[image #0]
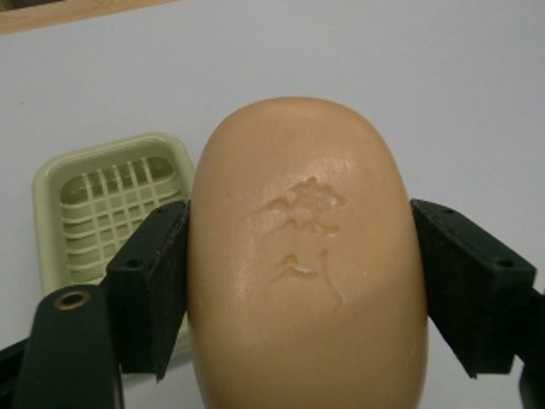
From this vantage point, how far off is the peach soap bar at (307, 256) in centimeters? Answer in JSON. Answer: {"result_cm": 7.7}
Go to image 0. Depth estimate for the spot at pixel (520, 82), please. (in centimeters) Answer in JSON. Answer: {"result_cm": 32.0}
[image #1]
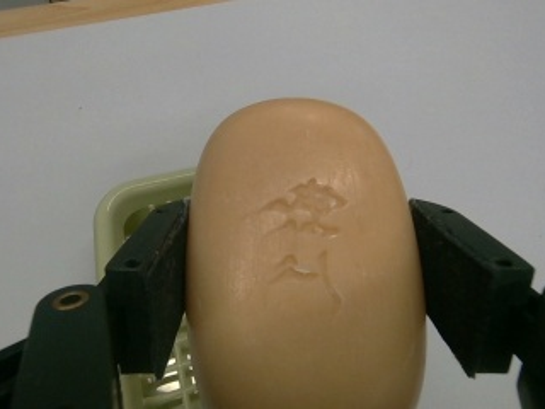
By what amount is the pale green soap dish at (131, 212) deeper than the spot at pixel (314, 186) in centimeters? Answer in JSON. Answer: {"result_cm": 9.1}
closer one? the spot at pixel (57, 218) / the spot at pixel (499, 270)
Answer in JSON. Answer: {"result": "spot at pixel (499, 270)"}
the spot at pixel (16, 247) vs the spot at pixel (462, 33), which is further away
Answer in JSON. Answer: {"result": "spot at pixel (462, 33)"}
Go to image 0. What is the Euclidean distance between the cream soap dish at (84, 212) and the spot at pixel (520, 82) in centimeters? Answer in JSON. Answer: {"result_cm": 35.5}
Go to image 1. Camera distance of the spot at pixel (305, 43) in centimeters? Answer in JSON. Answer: {"result_cm": 27.8}
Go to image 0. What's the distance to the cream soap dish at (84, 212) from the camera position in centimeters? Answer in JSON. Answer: {"result_cm": 20.5}
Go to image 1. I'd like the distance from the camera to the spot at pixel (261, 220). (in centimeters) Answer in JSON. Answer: {"result_cm": 8.0}
